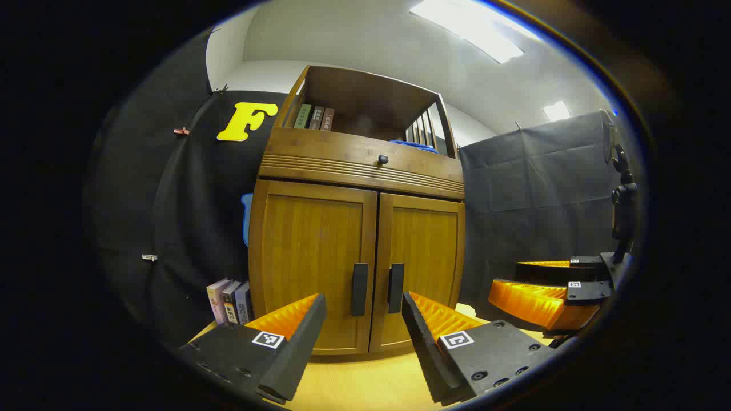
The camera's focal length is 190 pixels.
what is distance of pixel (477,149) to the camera roughly 121.6cm
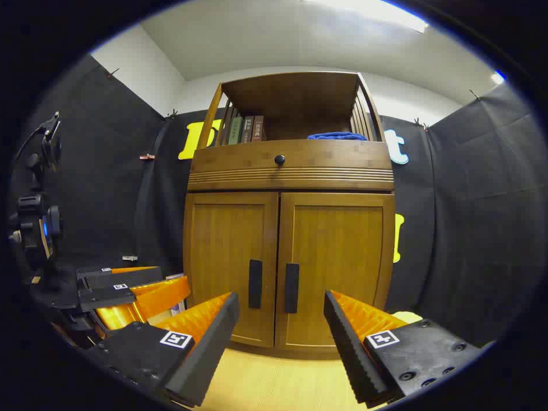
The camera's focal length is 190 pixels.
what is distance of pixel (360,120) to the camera roughly 63.9cm
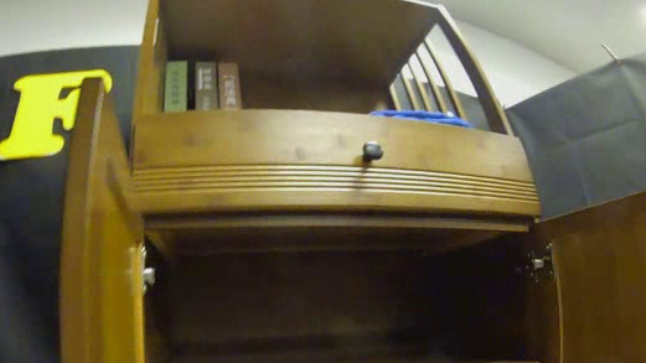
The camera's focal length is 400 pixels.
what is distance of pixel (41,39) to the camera roughly 102.0cm
